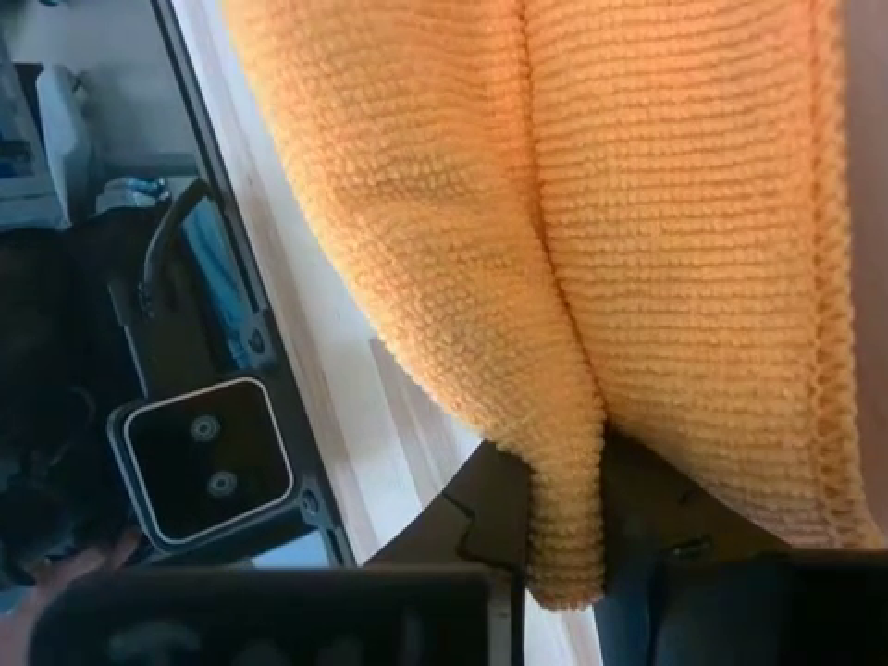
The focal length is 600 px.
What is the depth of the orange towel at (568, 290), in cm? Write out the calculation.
Physical size ≈ 6.1 cm
Edge pixels: (361, 306), (848, 269)
Size in the image = √((848 − 361)² + (306 − 269)²) = 488 px
Distance from the camera = focal length × physical size ÷ size in the image = 600 × 6.1 ÷ 488 = 7.5 cm
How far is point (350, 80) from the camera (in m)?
0.081
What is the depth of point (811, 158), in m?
0.063
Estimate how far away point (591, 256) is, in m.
0.084
